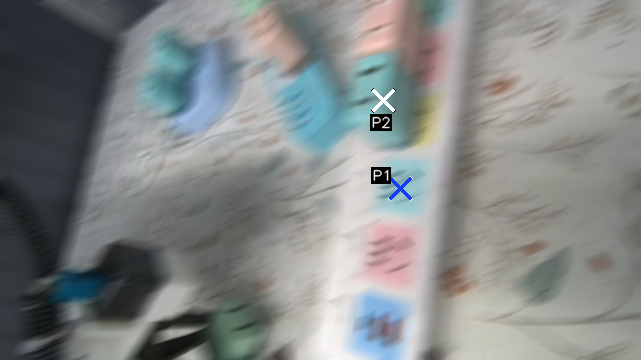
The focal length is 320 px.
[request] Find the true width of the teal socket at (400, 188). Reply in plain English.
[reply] Around 0.031 metres, I'd say.
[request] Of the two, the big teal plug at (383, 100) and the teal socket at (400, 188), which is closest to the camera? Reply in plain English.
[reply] The big teal plug, it seems.
